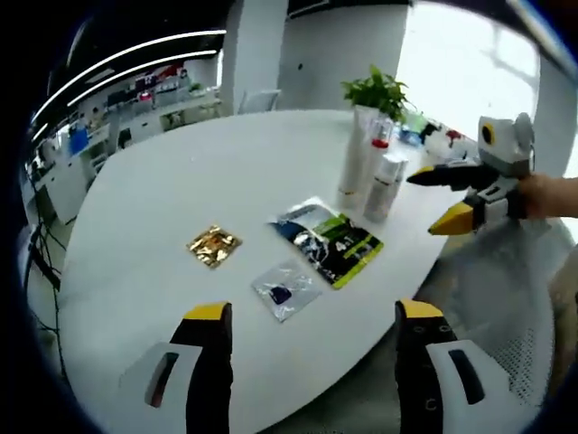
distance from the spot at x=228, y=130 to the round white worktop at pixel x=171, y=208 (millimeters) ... 540
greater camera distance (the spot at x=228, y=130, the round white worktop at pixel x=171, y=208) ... spot at x=228, y=130
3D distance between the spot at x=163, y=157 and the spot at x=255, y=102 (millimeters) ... 835
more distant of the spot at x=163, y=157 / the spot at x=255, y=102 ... spot at x=255, y=102
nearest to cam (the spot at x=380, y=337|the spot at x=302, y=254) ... spot at x=380, y=337
